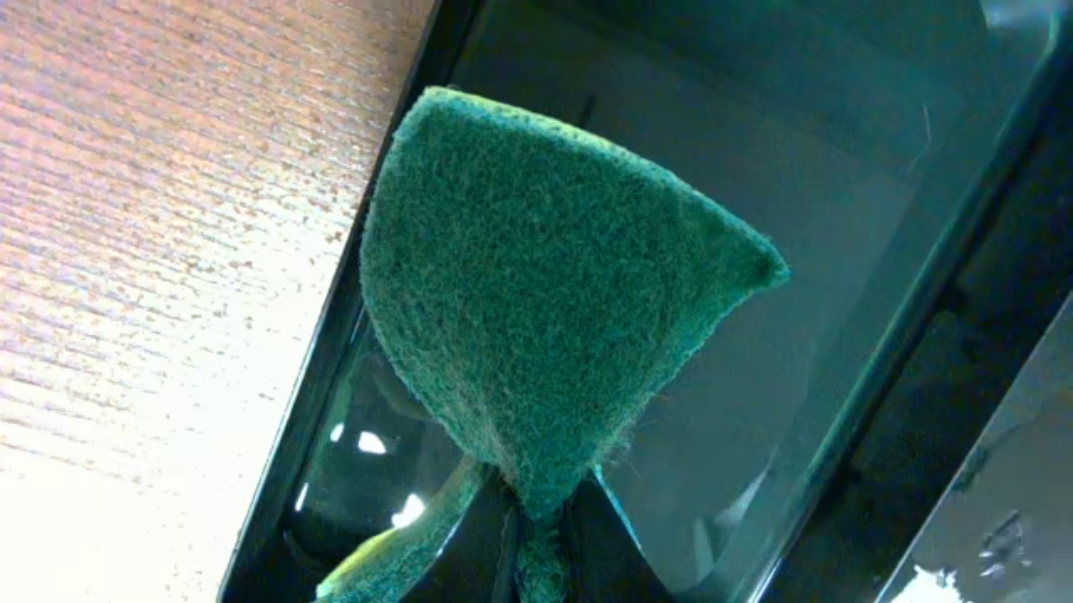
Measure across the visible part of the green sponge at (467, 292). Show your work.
Real size ≈ 5.3 cm
Edges: (368, 222), (638, 413)
Apparent size = sqrt((638 - 368)^2 + (413 - 222)^2) = 331 px
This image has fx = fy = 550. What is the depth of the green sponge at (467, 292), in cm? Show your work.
Distance = focal length * real size / apparent size = 550 * 5.3 / 331 = 8.8 cm
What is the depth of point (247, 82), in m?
0.139
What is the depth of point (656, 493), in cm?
19.2
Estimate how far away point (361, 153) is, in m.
0.148
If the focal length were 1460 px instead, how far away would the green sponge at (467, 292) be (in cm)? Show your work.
Distance = focal length * real size / apparent size = 1460 * 5.3 / 331 = 23.4 cm
